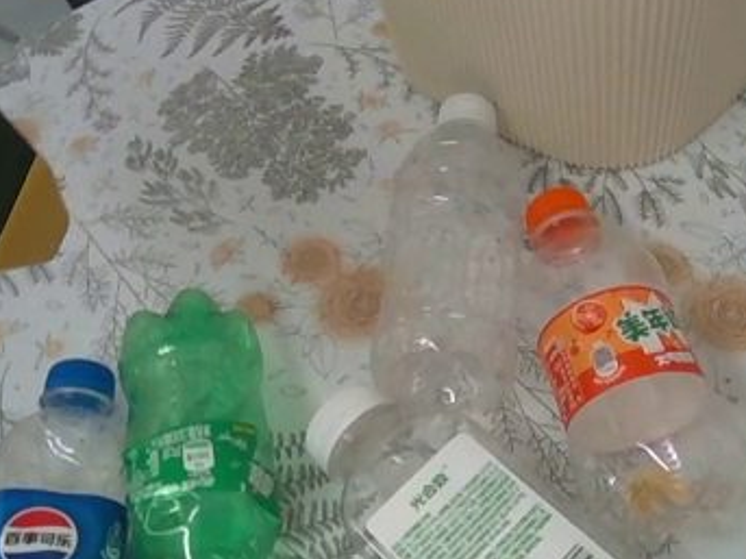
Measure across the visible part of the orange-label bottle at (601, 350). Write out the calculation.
True size ≈ 5.2 cm
Edges: (548, 372), (675, 322)
Apparent size = √((675 − 548)² + (372 − 322)²) = 136 px
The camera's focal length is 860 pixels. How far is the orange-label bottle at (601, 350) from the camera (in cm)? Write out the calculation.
Distance = focal length × true size ÷ apparent size = 860 × 5.2 ÷ 136 = 32.9 cm
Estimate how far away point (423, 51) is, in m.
0.463
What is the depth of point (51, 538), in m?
0.321
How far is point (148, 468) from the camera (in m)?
0.321
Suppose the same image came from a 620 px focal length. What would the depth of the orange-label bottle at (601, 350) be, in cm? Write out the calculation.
Distance = focal length × true size ÷ apparent size = 620 × 5.2 ÷ 136 = 23.7 cm
